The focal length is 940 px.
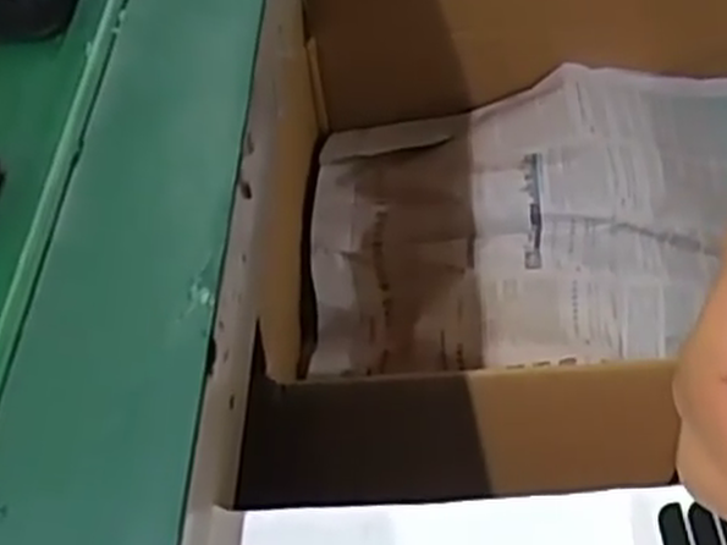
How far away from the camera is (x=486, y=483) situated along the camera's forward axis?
2.161ft

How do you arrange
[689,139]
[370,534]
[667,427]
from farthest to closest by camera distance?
[689,139] > [667,427] > [370,534]

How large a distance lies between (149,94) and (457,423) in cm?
38.3

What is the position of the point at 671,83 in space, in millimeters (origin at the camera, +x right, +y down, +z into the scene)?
(296, -180, 859)

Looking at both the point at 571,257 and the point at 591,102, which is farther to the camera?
the point at 591,102

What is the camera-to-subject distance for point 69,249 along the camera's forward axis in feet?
0.987

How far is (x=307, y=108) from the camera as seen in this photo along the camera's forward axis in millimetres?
845

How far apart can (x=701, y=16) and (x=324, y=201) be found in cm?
38.4

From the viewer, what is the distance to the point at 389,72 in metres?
0.875

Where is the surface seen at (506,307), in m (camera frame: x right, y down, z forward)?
(0.116, 0.027, 0.753)

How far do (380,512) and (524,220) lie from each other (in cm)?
54.5

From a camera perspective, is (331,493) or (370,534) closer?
(370,534)

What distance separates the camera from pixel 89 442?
0.256m

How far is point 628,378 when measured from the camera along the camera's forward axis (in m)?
0.620

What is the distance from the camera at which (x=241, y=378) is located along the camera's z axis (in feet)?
0.975

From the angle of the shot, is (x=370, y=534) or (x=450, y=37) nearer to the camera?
(x=370, y=534)

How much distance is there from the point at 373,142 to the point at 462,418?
1.087 feet

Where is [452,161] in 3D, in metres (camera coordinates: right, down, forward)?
(0.082, -0.101, 0.852)

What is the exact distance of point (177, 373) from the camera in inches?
10.53

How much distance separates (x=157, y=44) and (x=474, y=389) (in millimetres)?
369

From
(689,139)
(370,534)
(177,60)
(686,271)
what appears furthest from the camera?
(689,139)

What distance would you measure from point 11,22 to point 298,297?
49.5 cm

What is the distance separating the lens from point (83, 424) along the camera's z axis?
25.9 centimetres
